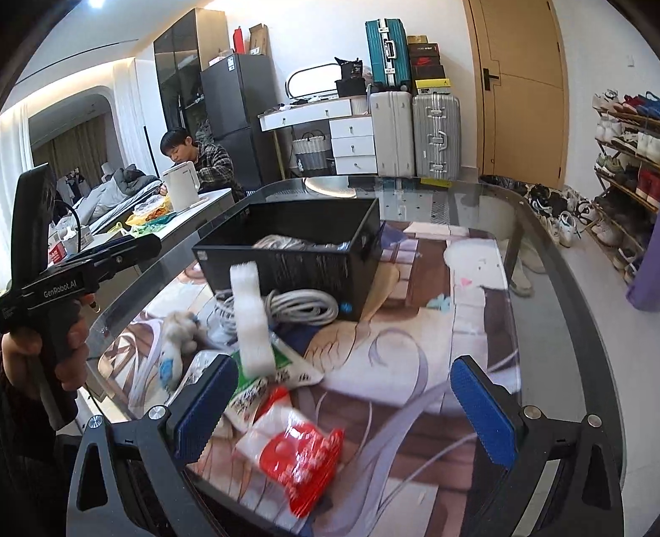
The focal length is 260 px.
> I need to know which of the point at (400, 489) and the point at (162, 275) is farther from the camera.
The point at (162, 275)
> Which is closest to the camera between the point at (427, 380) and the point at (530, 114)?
The point at (427, 380)
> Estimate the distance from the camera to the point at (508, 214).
About 39.7 centimeters
